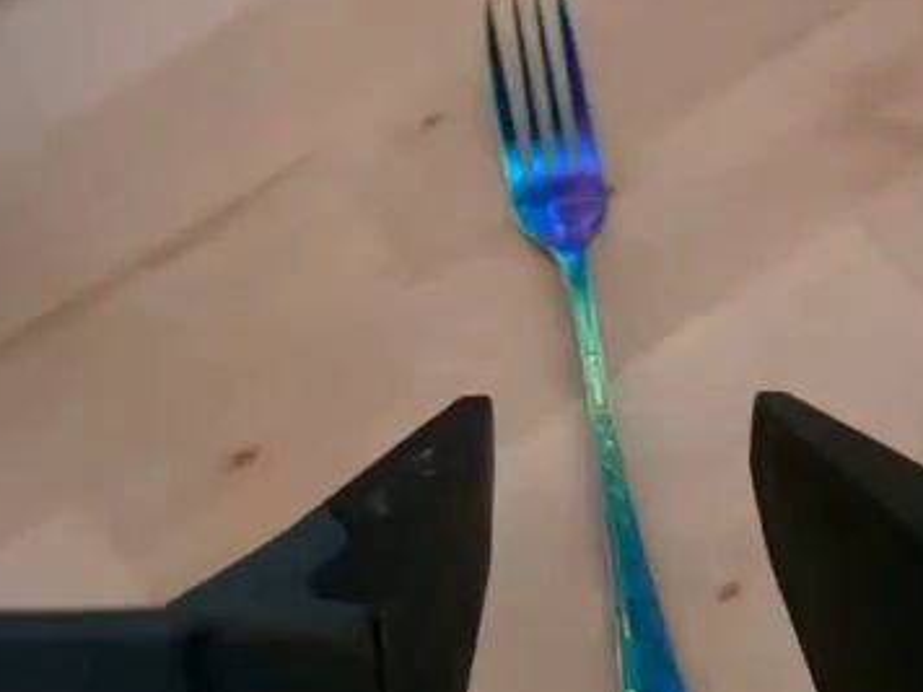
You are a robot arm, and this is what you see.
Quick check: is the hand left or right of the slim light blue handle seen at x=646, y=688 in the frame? left
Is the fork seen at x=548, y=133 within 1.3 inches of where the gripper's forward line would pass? yep
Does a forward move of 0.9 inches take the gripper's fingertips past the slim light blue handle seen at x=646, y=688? nope
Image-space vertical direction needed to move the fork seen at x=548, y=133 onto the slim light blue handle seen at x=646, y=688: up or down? down
